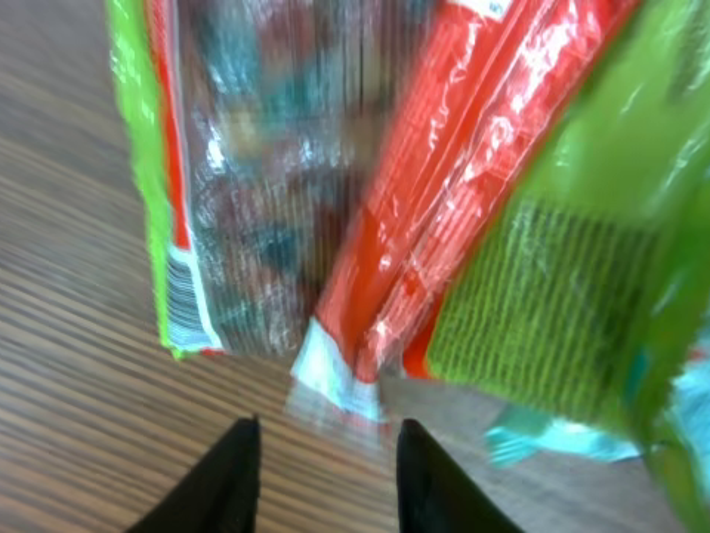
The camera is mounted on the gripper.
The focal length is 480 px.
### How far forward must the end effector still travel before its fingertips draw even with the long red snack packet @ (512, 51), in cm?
2.0

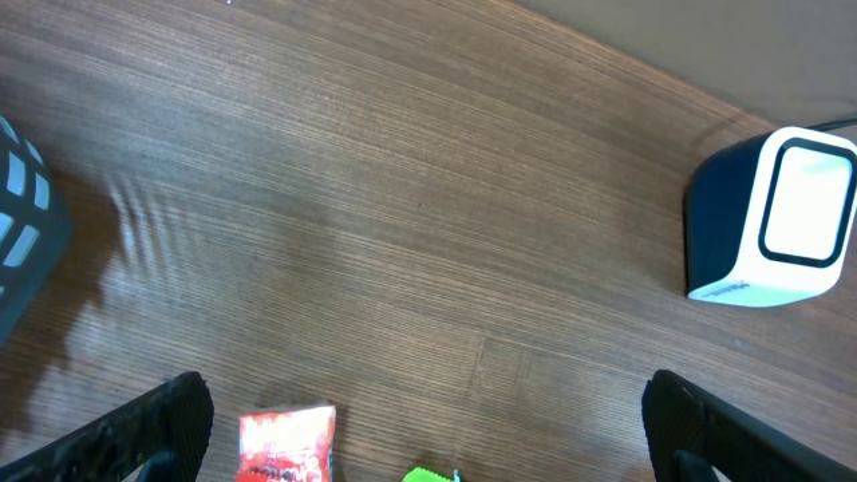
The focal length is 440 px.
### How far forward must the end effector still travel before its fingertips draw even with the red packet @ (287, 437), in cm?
9.4

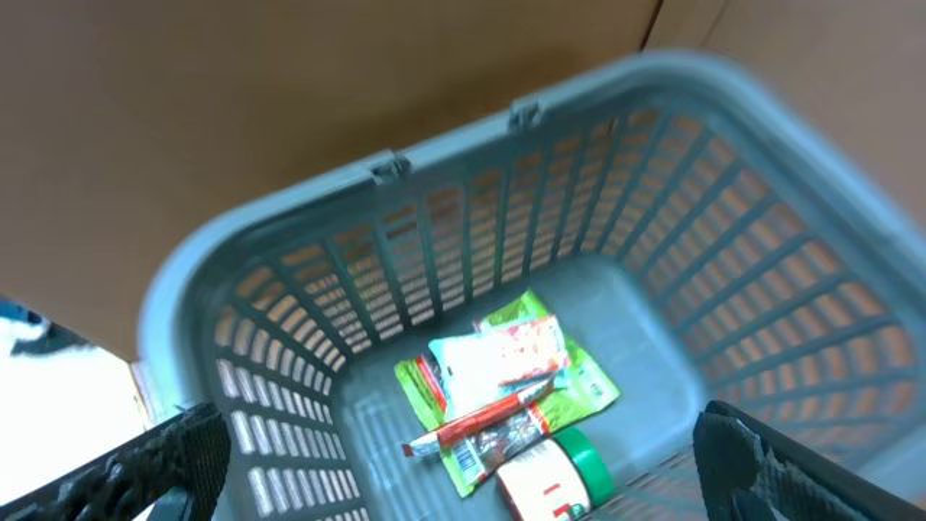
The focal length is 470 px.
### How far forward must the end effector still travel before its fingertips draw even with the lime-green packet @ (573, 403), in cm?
28.5

